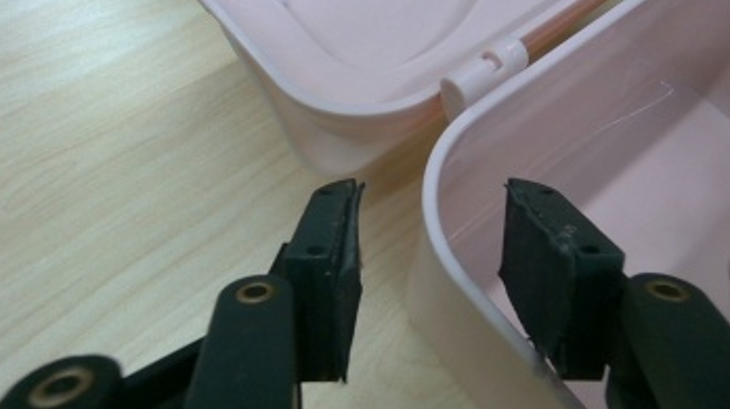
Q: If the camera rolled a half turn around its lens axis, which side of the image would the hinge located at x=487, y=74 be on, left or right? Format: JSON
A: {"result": "left"}
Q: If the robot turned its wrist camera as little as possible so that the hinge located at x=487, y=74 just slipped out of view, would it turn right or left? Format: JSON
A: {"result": "left"}
